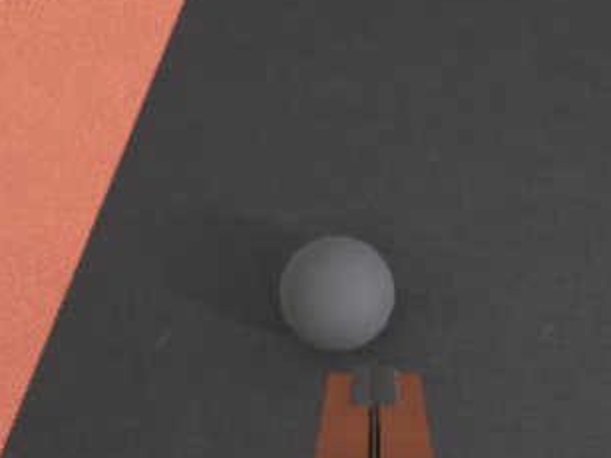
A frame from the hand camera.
The range from the camera to the ball seen at 337,293 is 10.4 inches.
The distance from the camera to the spot at pixel 520,194 is 13.5 inches.
Of the spot at pixel 498,253 and the spot at pixel 554,391, the shallower in depth is the spot at pixel 554,391.
The range from the camera to the spot at pixel 150,178 is 17.0 inches.
